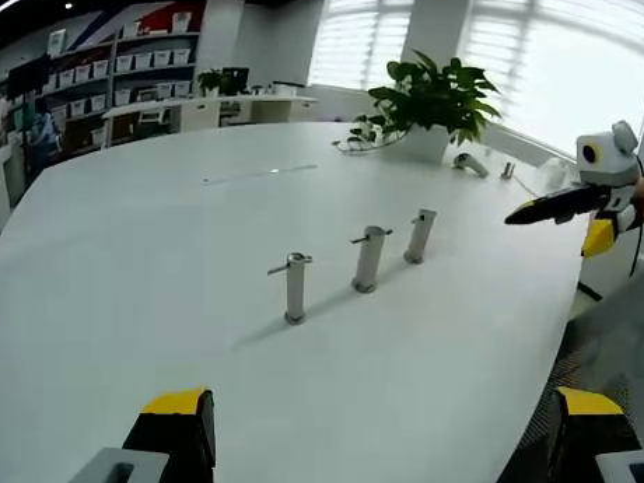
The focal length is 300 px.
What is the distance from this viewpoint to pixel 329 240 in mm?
372

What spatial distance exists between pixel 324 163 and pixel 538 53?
2.325 meters

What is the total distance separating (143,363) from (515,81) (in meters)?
2.736

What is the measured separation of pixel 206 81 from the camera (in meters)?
2.753

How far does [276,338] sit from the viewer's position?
229 mm

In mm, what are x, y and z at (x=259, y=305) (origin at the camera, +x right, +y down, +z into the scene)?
(-57, 57, 260)

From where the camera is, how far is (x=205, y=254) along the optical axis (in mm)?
321

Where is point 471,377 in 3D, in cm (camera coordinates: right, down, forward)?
(11.8, 11.1, 20.0)

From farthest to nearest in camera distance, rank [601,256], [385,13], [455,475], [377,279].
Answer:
[385,13], [601,256], [377,279], [455,475]

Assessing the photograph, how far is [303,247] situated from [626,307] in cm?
38.8

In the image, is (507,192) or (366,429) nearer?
(366,429)

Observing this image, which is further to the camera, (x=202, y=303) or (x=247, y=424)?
(x=202, y=303)

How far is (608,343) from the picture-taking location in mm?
186

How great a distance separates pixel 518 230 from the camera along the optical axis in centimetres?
48.7

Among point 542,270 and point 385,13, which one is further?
point 385,13

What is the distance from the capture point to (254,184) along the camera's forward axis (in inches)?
20.53

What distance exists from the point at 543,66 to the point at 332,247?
252.2 centimetres

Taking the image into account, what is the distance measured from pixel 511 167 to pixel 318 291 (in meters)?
0.976

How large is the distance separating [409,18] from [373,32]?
59.8cm

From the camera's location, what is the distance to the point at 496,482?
0.121 meters

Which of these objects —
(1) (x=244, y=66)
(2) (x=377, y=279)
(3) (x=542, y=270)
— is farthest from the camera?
(1) (x=244, y=66)

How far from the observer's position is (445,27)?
208.7cm

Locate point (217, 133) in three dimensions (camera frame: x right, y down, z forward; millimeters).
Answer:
(-368, -368, 929)
